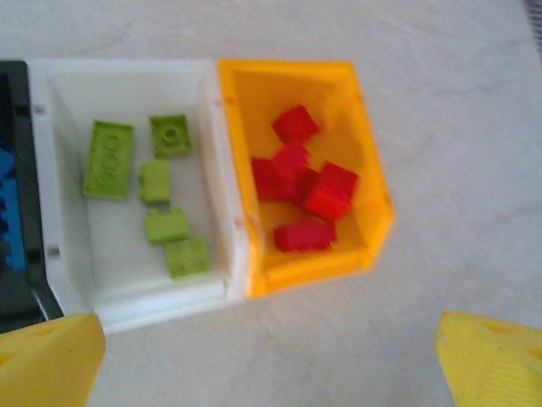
Let me know the depth of the black bin at pixel (19, 127). Give it in mm. Return JSON. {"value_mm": 198}
Checking: how far is the white bin at pixel (216, 170) from the spot at (306, 370) in mm? Return JSON. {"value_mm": 197}
How far is the spot at (332, 361) to the orange bin at pixel (373, 229) in mm? Return JSON. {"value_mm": 131}
Which has the larger distance to the camera, the spot at (74, 47) or the spot at (412, 44)? Return JSON. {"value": "spot at (412, 44)"}
What's the camera depth reading for the white bin at pixel (216, 170) in mm? Return JSON. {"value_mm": 243}
